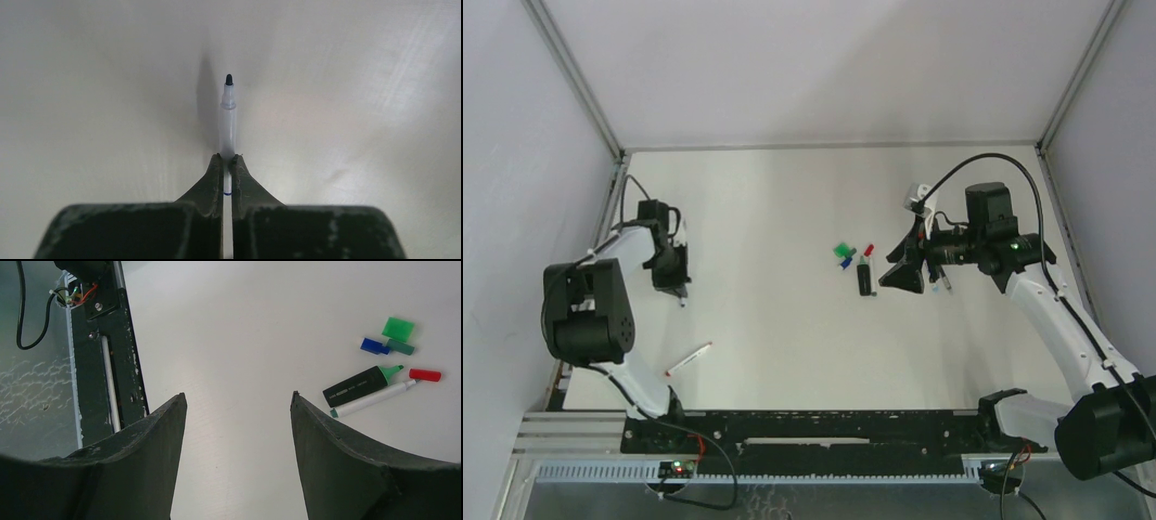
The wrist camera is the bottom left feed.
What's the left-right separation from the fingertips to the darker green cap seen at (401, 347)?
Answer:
right 19.9 cm
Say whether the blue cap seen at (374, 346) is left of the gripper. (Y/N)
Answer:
N
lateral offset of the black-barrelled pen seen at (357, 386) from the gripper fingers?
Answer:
right 14.3 cm
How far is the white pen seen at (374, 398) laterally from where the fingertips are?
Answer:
right 16.2 cm
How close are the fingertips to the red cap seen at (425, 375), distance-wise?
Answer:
27.5 cm
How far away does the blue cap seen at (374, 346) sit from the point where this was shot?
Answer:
33.8 cm
